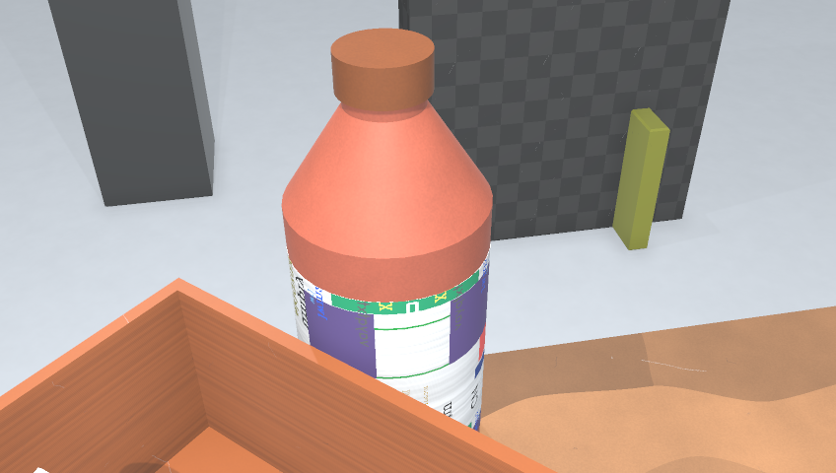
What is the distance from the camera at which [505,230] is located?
5.941ft

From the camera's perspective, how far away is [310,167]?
9.71 inches

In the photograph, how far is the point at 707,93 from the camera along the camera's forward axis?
5.583 feet

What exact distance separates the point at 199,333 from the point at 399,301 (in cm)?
9.1

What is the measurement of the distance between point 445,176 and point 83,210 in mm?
1887

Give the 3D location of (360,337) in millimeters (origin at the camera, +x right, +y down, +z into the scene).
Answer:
(-18, 32, 253)

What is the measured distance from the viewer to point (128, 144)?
1866mm

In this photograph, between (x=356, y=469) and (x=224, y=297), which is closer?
(x=356, y=469)

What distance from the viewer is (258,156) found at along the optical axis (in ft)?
7.05

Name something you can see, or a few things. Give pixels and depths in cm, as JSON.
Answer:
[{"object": "bottle", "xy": [392, 231], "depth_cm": 23.4}]

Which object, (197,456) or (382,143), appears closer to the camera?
(382,143)

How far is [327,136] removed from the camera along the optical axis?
0.795 feet

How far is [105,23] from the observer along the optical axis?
170.1 centimetres

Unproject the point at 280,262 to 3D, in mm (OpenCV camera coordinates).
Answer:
(-302, 57, 1766)

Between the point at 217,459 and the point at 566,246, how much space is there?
1549 millimetres

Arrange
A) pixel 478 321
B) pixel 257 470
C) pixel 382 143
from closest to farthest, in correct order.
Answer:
pixel 382 143 < pixel 478 321 < pixel 257 470

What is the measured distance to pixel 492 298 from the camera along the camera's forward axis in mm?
1662

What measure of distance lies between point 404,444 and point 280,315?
4.596ft
